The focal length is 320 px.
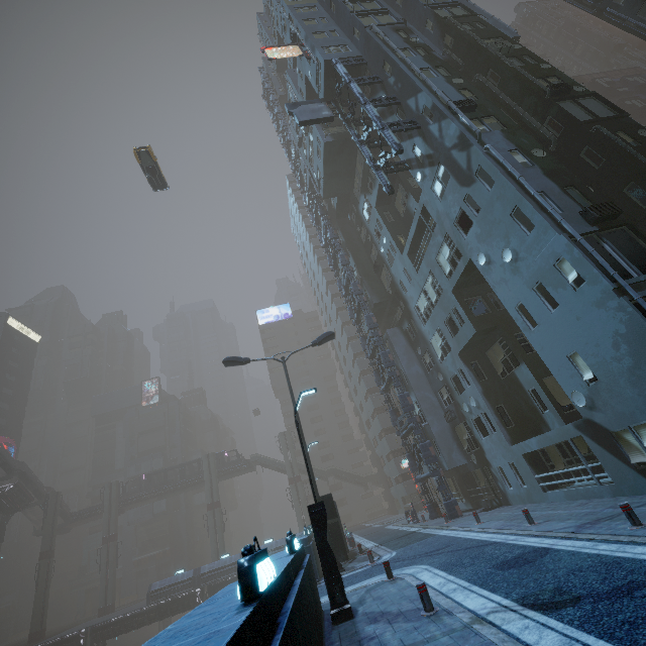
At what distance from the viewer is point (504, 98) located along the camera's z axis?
19641 mm

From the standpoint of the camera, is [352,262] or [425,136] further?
[352,262]

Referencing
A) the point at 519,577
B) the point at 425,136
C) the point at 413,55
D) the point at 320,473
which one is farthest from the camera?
the point at 320,473

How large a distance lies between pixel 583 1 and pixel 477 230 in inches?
1527

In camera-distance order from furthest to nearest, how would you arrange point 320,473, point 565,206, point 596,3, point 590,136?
point 320,473 → point 596,3 → point 590,136 → point 565,206

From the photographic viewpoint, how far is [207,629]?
2943mm

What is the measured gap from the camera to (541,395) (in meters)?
17.0

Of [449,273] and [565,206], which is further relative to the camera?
[449,273]

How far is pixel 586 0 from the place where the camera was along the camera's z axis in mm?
30766

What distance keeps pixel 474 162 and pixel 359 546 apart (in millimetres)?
23020

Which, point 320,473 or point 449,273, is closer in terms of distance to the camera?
point 449,273

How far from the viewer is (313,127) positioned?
30.8 meters

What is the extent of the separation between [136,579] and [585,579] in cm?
7906

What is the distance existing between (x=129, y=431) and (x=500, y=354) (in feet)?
266

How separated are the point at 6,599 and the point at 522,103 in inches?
4561

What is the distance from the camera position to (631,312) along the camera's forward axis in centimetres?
1040

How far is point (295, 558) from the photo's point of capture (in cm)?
797

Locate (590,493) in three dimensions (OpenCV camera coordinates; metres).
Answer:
(11.29, 7.17, 13.61)

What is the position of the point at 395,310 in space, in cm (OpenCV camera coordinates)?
(710, -124, 3178)

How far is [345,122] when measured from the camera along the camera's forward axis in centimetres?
2406

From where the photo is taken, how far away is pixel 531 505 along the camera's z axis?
17109mm

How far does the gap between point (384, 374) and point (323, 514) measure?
22.2 metres

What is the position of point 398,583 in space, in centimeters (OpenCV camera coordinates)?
(257, 893, 1105)
